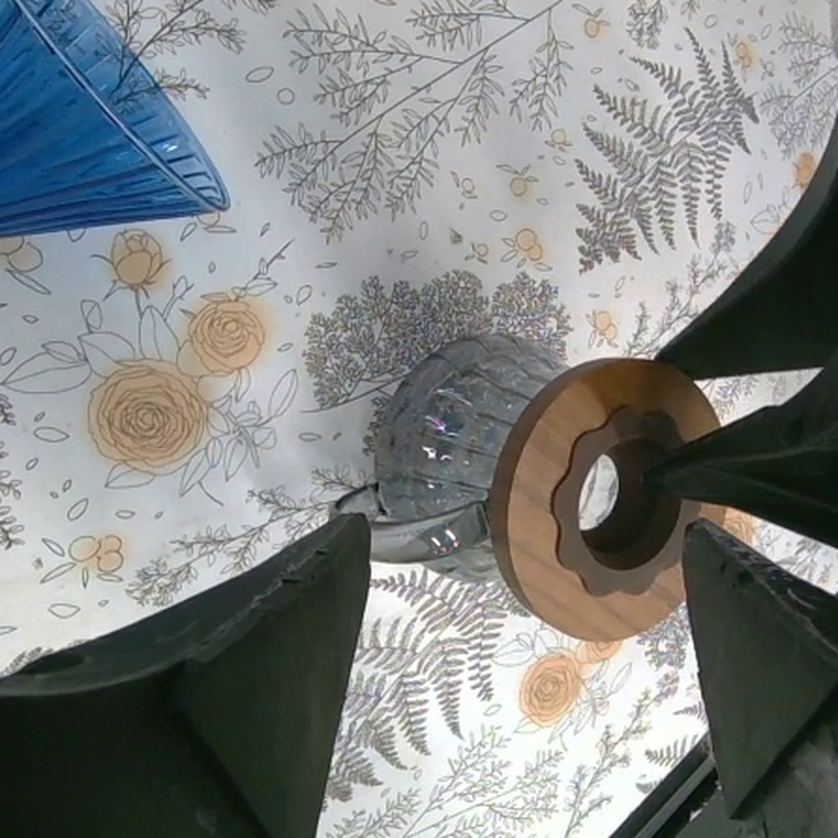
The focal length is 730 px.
The z-distance from the camera to the blue cone dripper is 23.3 centimeters.
For the fingers to line up with the blue cone dripper, the hand should shift 15.3 centimeters left.
